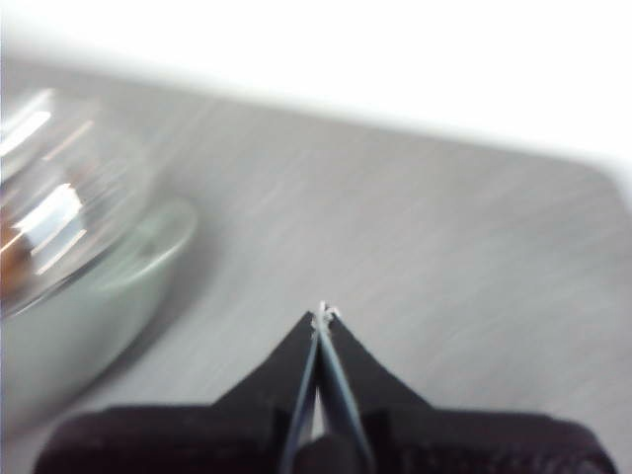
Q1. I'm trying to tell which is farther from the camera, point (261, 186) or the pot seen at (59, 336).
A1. point (261, 186)

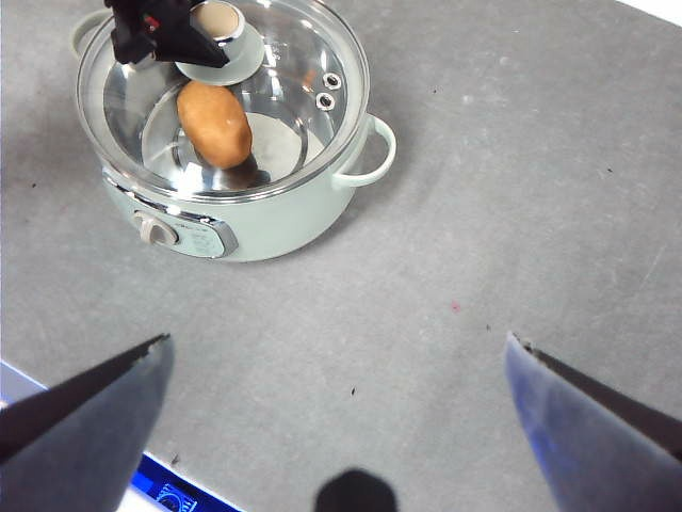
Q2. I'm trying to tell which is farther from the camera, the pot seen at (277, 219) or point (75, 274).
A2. point (75, 274)

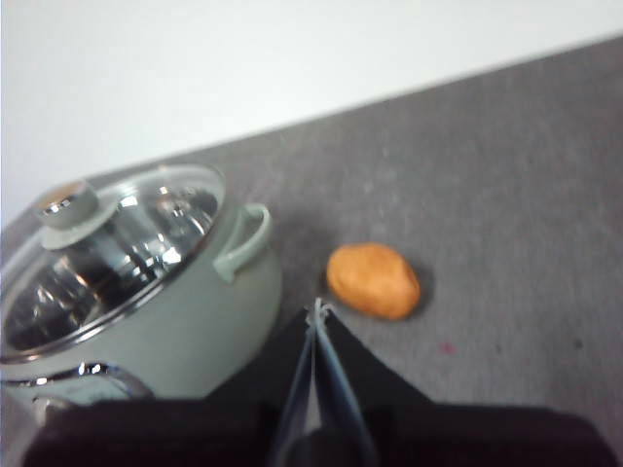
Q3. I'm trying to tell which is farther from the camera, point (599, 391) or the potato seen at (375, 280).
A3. the potato seen at (375, 280)

